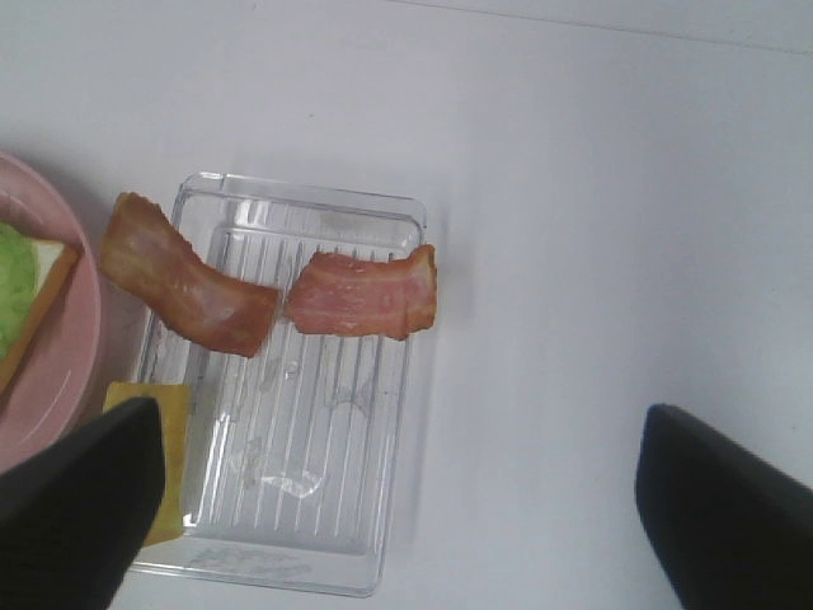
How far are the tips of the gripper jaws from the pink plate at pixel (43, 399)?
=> Around 307mm
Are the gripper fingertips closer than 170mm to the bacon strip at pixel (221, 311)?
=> No
